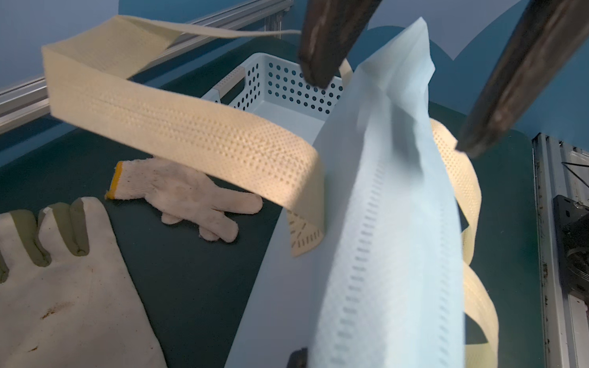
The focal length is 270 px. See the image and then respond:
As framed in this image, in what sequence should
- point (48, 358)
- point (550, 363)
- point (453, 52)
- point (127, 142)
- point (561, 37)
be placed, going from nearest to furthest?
1. point (561, 37)
2. point (127, 142)
3. point (48, 358)
4. point (550, 363)
5. point (453, 52)

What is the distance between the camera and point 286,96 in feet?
1.704

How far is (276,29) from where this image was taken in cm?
75.5

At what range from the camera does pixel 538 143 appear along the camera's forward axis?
1.815ft

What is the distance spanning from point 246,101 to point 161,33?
32.9 centimetres

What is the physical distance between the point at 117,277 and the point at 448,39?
0.719 m

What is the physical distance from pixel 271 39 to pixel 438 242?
2.490ft

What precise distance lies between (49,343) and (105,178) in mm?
199

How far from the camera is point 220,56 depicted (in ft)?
2.110

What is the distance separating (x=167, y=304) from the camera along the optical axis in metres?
0.283

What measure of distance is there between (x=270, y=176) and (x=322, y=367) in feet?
0.154

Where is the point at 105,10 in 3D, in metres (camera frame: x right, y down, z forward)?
(-0.276, -0.237, 0.439)

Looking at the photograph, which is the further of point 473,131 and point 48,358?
point 48,358

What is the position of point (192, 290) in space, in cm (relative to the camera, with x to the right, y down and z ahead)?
(-10.9, 11.0, 29.4)

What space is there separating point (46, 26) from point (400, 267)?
517mm

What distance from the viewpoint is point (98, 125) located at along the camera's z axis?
0.094 m

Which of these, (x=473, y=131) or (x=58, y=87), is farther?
(x=58, y=87)

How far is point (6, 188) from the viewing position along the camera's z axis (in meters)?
0.360

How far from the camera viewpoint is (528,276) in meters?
0.338

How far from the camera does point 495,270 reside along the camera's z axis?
0.340 meters

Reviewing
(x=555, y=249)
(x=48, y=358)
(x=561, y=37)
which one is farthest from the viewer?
(x=555, y=249)

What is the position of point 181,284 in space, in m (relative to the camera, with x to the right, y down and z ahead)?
(-0.122, 0.104, 0.297)

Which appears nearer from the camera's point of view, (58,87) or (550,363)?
(58,87)
